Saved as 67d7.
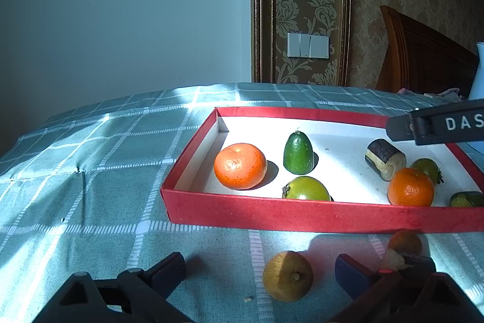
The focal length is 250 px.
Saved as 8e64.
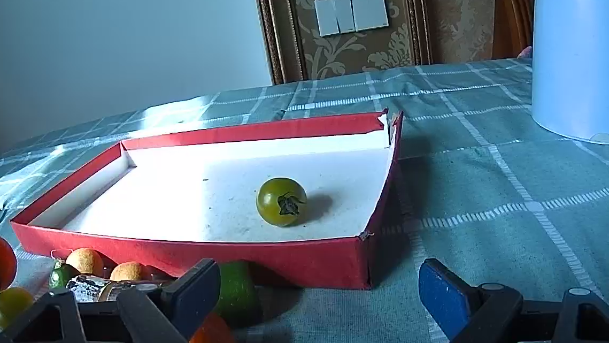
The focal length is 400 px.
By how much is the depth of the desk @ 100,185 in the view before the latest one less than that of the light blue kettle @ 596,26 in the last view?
0.052 meters
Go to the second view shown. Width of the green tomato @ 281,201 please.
0.034 meters
